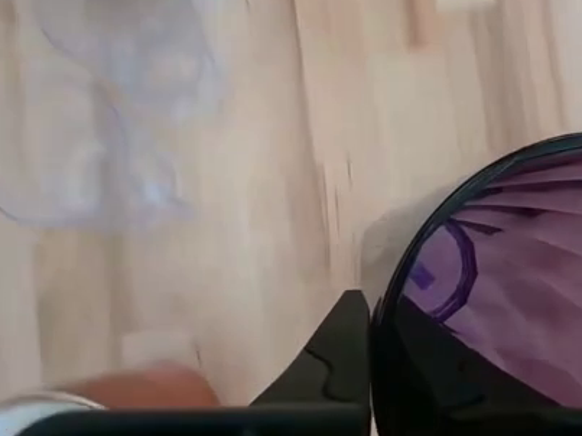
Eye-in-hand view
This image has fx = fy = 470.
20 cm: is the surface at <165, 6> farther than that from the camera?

Yes.

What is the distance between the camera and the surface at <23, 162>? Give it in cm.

31.8 cm or so.

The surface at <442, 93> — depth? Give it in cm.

Looks like 29.8 cm.

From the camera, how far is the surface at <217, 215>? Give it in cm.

Roughly 30.2 cm from the viewpoint.

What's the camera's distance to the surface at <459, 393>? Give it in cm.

Estimated at 6.0 cm.

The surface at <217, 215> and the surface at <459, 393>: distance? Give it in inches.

Roughly 9.9 in.

